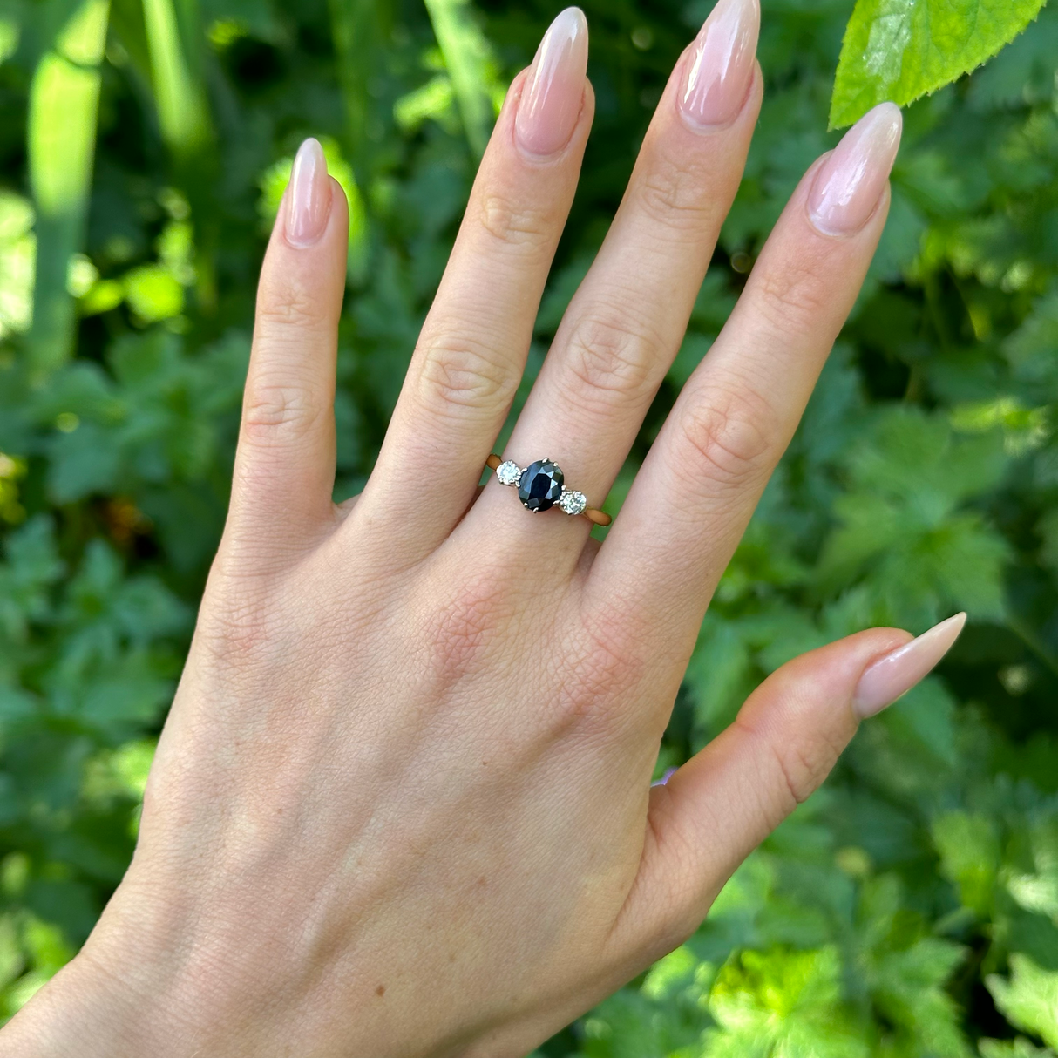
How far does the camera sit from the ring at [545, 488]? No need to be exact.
205 mm
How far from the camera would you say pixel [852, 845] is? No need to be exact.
278 mm
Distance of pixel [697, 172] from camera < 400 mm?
yep
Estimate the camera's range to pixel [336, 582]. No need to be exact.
215 mm
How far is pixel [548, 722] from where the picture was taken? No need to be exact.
211 mm
